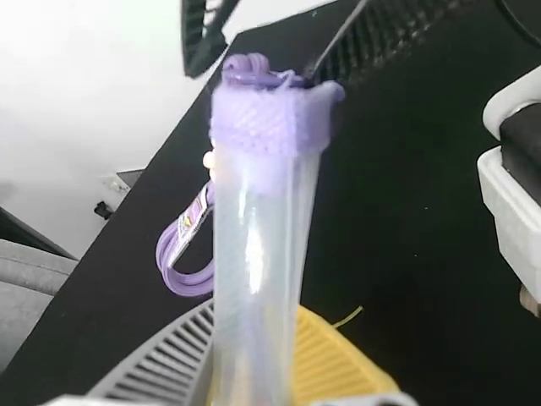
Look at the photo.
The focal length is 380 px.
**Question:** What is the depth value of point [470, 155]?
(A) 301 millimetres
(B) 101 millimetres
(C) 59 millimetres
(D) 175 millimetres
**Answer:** A

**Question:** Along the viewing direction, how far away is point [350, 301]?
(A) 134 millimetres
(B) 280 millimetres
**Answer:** B

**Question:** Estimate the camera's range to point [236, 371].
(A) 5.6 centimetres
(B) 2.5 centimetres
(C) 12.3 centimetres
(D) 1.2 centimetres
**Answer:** C

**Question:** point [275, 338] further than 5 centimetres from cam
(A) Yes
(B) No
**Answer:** A

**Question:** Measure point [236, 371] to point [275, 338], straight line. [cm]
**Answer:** 1.6 centimetres.

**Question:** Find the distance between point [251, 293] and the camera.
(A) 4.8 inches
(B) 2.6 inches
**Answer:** A

